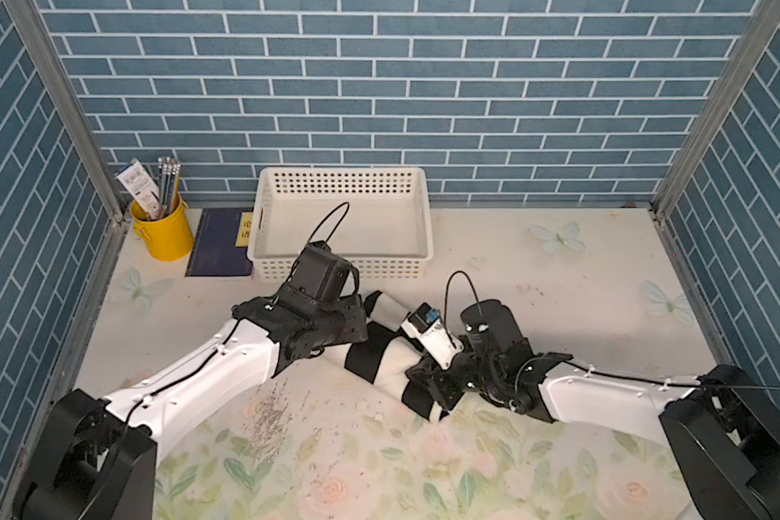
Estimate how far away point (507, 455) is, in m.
0.892
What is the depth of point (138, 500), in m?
0.449
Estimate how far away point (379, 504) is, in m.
0.845
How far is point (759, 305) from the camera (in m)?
0.977
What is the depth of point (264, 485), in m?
0.862
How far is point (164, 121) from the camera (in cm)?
110.3
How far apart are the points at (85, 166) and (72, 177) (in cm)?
4.4
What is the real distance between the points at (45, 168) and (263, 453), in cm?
62.3
